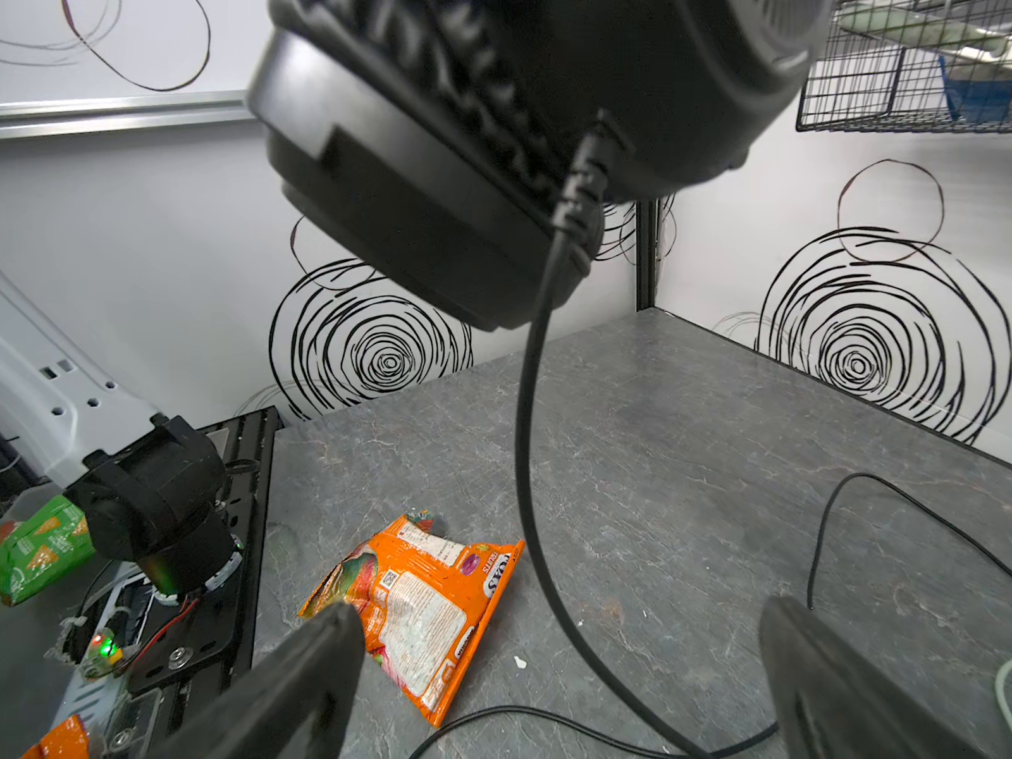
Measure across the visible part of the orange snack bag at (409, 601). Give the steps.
Actual size: about 13.6 cm
Opposite edges: (335, 566), (482, 636)
Apparent size = sqrt((482 - 335)^2 + (636 - 566)^2) = 163 px
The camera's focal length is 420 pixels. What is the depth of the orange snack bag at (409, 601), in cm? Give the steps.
Depth = focal length * actual size / apparent size = 420 * 13.6 / 163 = 35.0 cm
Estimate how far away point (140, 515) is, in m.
0.323
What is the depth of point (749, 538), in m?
0.396
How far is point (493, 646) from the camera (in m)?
0.335
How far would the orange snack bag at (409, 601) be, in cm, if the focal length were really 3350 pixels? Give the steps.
Depth = focal length * actual size / apparent size = 3350 * 13.6 / 163 = 279.5 cm
